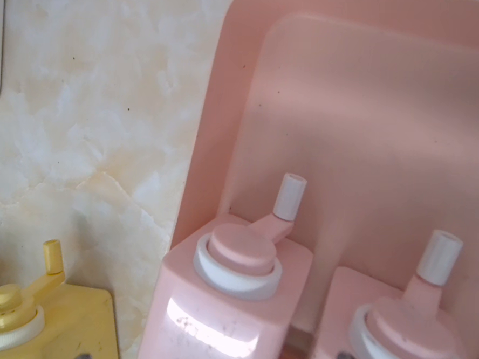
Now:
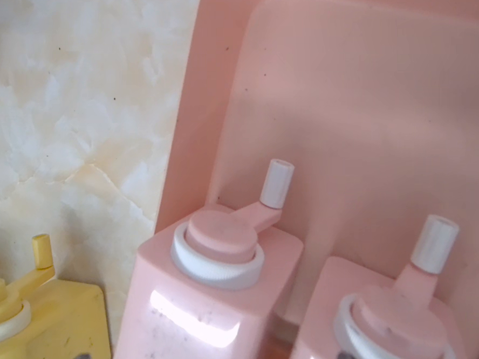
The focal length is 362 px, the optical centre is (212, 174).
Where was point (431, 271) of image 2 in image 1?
[436, 283]
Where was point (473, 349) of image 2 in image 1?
[474, 356]
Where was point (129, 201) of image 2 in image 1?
[141, 209]
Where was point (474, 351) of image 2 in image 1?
[474, 358]
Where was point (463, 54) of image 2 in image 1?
[468, 80]
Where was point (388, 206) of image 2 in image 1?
[394, 220]
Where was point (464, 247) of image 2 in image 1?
[466, 260]
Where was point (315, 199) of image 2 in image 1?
[324, 211]
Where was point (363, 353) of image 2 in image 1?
out of view
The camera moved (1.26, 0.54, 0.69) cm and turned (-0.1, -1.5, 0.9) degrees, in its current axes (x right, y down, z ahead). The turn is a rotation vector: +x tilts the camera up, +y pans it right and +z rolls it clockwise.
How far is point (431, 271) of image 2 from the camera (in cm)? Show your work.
Same point in image 1: (436, 283)
Lens distortion: small, but non-square pixels can throw off triangulation
Estimated depth ≈ 14.3 cm
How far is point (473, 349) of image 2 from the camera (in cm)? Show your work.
Same point in image 1: (474, 356)
Lens distortion: small, but non-square pixels can throw off triangulation
Estimated depth ≈ 15.8 cm
